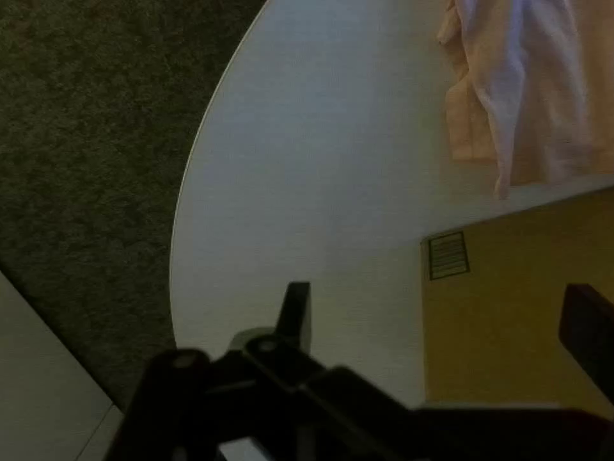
extra camera distance the surface at (404, 152) compared to the surface at (508, 419): 0.386 m
extra camera distance the surface at (119, 130) compared to the surface at (501, 287): 1.035 m
extra camera distance the surface at (78, 224) compared to the surface at (603, 127): 1.232 m
estimated 3D distance, the surface at (603, 127) to the surface at (404, 152): 0.185 m
lens-to-surface at (496, 286) distance: 0.393 m
the surface at (119, 130) to the surface at (508, 419) straight line: 1.492 m
the surface at (496, 286)–the surface at (78, 224) distance: 1.552 m
